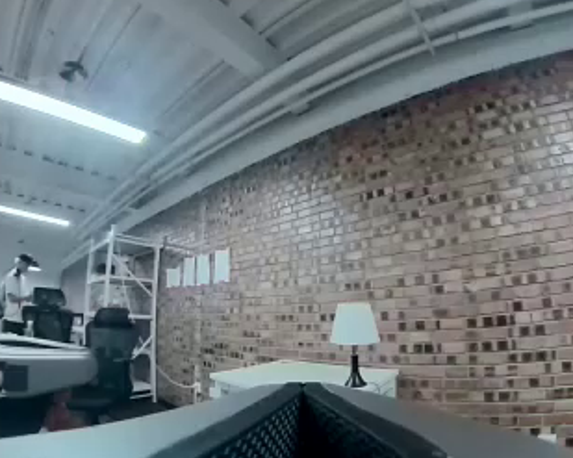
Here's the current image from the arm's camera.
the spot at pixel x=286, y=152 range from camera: 2.24 meters.
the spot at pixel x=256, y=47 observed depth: 1.78 meters.
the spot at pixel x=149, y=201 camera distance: 3.83 meters.
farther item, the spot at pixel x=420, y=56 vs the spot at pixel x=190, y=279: The spot at pixel x=190, y=279.
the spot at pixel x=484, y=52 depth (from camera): 1.34 meters.
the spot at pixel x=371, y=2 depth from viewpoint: 1.55 meters.
